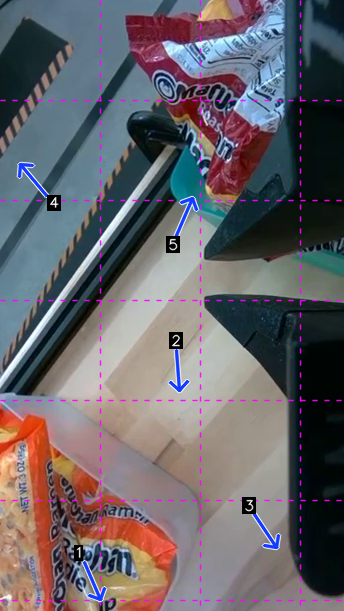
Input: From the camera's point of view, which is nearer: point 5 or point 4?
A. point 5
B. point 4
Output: A. point 5
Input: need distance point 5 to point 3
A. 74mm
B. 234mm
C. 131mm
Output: B. 234mm
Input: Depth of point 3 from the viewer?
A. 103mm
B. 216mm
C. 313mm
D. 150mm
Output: B. 216mm
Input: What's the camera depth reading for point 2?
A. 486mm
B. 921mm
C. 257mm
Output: C. 257mm
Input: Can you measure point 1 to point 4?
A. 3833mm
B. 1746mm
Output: B. 1746mm
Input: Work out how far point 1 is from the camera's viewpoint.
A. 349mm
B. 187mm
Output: B. 187mm
